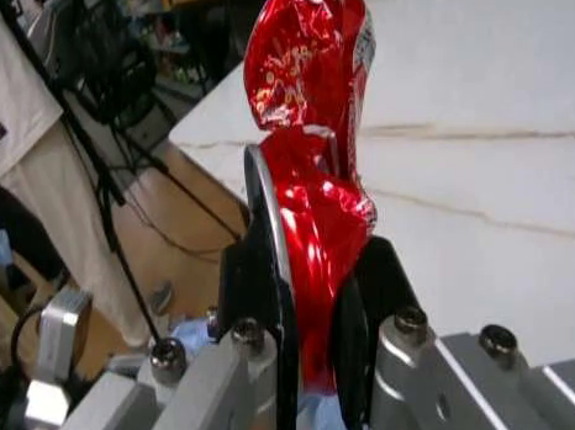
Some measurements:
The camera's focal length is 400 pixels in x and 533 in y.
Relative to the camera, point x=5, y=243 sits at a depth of 2004 millimetres.
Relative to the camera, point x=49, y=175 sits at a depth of 1213 millimetres.
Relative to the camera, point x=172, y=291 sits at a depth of 1818 millimetres.
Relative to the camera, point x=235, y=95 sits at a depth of 799 millimetres.
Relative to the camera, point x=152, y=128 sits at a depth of 3105 millimetres.
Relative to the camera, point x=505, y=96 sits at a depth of 451 millimetres.
